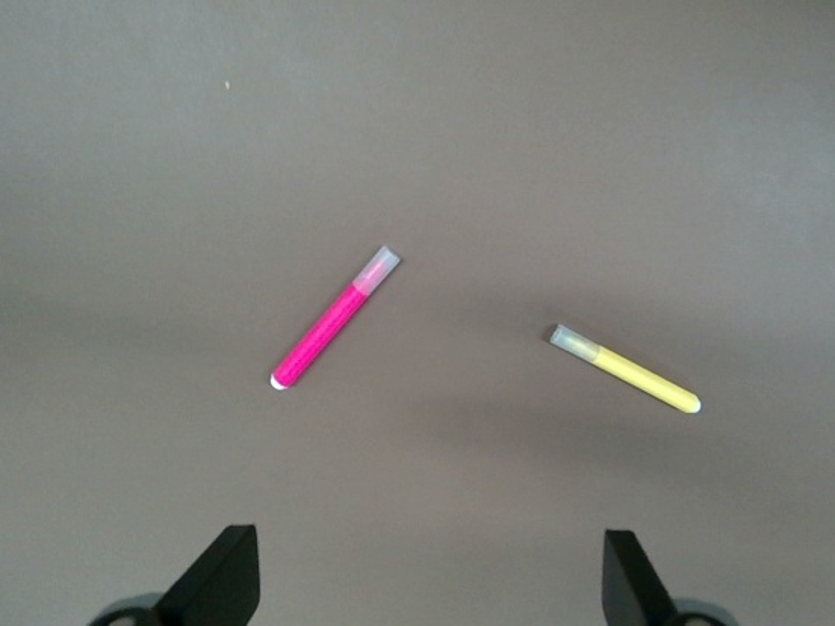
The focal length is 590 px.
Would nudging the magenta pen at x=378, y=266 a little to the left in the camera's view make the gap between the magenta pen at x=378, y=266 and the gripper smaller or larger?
larger
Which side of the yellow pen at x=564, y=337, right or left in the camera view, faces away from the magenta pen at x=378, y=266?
right
